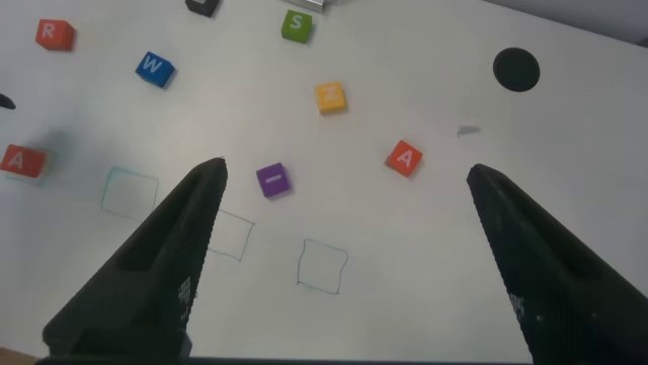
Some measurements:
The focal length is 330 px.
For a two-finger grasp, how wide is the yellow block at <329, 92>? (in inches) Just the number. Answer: 1.2
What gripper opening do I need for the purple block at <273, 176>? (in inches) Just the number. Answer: 1.2
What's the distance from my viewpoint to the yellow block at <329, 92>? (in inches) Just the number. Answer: 14.8
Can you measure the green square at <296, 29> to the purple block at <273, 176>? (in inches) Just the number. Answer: 7.0
